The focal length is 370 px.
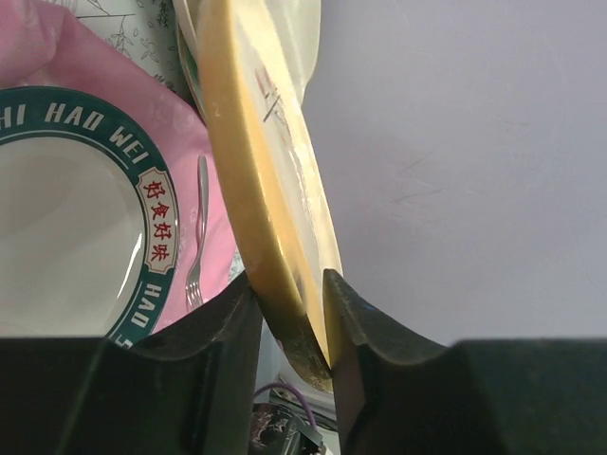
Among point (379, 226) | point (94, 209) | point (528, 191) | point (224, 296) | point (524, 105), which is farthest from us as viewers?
point (379, 226)

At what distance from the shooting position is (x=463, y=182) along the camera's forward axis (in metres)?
0.47

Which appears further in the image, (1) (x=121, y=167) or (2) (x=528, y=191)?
(2) (x=528, y=191)

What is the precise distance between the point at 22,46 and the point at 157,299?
195 mm

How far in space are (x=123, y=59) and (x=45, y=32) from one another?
0.07 m

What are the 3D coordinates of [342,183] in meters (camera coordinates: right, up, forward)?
(0.066, 0.067, 0.527)

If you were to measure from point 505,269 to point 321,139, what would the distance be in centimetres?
30.1

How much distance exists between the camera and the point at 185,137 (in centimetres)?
31.9

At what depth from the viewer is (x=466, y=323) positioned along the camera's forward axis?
55.0cm

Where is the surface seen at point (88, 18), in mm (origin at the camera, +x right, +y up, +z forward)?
(-129, 132, 228)

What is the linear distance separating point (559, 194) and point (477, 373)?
496 mm

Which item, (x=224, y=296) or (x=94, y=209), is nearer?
(x=224, y=296)

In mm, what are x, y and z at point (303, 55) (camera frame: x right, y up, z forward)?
(8, 178, 376)

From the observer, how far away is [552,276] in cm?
47.2

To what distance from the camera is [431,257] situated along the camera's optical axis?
1.724 ft

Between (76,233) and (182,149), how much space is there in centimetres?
12.1

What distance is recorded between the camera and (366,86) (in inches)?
18.10

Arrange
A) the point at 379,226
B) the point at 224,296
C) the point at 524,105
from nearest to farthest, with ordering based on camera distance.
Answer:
the point at 224,296 < the point at 524,105 < the point at 379,226

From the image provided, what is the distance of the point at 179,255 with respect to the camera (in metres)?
0.35

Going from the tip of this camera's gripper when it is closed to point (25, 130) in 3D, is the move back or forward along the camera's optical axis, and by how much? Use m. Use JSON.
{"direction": "forward", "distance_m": 0.041}

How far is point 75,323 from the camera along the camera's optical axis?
9.64 inches

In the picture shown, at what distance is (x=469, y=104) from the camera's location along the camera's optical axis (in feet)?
1.40

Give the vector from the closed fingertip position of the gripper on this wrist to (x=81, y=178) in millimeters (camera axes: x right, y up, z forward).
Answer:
(-133, 51, 81)

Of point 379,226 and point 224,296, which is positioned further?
point 379,226

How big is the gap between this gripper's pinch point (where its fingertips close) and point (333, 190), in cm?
39.8

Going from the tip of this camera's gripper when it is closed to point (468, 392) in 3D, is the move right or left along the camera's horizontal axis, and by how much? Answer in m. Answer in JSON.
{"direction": "right", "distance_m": 0.016}

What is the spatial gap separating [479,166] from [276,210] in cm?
41.7
